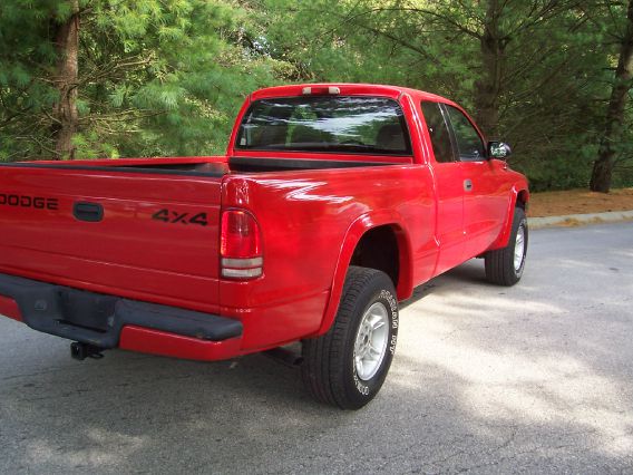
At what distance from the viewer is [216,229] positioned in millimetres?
2658

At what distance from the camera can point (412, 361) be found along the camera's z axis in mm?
4295

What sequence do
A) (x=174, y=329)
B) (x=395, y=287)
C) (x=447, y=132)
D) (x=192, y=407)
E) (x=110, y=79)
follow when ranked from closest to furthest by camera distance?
(x=174, y=329) < (x=192, y=407) < (x=395, y=287) < (x=447, y=132) < (x=110, y=79)

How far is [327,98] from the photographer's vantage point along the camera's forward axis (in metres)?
4.77

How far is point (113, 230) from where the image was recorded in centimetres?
293

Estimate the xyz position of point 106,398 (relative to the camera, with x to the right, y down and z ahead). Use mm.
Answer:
(-1242, 952, 3557)

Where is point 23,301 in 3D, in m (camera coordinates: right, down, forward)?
(-1.51, 0.33, 3.09)

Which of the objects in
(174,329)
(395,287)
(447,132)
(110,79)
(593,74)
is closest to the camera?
(174,329)

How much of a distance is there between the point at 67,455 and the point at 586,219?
12128 mm

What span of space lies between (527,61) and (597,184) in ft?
19.2

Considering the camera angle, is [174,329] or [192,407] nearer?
[174,329]

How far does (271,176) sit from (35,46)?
25.8 ft

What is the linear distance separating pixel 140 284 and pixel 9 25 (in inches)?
294

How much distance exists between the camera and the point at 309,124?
193 inches

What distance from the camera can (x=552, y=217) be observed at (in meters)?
12.3

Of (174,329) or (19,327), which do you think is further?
(19,327)

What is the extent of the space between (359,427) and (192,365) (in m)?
1.37

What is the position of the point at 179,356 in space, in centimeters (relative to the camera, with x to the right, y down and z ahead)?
(-60, 52, 265)

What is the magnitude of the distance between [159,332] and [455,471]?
1512 millimetres

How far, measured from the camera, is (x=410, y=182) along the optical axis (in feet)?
13.1

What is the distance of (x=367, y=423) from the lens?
3342mm

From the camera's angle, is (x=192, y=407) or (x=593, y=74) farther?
(x=593, y=74)

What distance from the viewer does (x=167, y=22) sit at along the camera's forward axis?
9.00m
